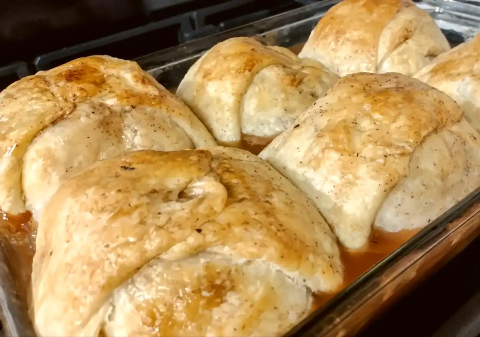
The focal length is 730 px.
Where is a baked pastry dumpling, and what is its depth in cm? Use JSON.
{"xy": [251, 90], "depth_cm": 44.3}
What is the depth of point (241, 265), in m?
0.314
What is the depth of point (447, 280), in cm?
35.9
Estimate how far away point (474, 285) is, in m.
0.371
